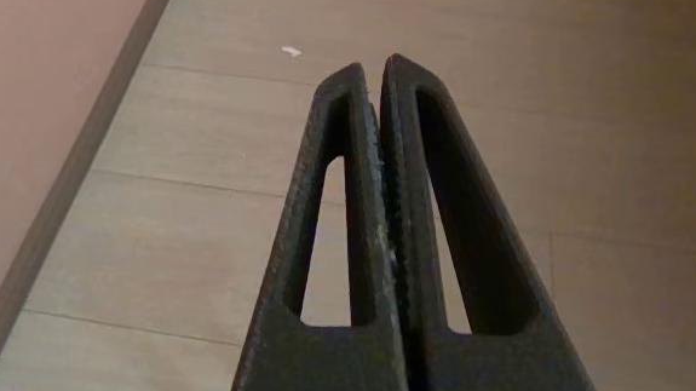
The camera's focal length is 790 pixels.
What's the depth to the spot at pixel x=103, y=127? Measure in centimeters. It's 100.9 cm away.
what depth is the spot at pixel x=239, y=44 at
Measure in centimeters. Approximately 112.4 cm.
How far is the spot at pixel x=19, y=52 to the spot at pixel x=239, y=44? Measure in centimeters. Straight line: 39.8 cm.
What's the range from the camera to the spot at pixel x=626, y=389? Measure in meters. 0.826 m.
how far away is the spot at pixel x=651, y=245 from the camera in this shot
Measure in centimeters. Its depth is about 93.8 cm.
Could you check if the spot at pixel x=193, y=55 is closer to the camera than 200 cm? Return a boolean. true
